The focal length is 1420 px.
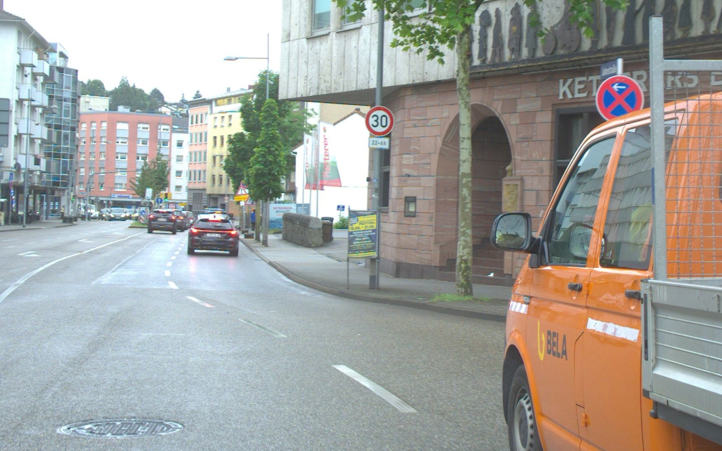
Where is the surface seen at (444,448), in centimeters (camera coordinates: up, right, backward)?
(-135, 51, -866)

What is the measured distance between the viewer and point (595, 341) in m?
6.02

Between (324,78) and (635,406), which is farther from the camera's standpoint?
(324,78)

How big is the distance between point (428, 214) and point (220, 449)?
2437cm

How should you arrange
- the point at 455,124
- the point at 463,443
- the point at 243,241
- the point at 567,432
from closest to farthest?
the point at 567,432, the point at 463,443, the point at 455,124, the point at 243,241

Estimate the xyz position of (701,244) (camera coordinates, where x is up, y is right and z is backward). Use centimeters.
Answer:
(-6, 112, -470)

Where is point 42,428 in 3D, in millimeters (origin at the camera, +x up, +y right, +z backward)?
(-1322, -2087, -9306)

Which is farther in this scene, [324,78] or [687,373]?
[324,78]

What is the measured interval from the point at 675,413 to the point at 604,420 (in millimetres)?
923

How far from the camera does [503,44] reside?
29.6 m

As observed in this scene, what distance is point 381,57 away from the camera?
34.4 m

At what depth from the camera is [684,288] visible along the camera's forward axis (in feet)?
16.2

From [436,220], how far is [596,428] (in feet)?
87.2

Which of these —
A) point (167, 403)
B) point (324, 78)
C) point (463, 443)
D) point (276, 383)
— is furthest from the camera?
point (324, 78)

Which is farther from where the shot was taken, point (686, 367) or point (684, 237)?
point (684, 237)

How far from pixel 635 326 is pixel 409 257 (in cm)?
2813

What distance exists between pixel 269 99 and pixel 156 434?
6265 centimetres

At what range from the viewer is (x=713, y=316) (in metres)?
4.39

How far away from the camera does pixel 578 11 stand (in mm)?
27262

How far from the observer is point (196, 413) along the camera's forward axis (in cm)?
1008

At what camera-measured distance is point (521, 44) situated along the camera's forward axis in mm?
28955

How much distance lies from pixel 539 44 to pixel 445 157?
4.63 metres

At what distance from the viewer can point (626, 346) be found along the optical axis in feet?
18.1
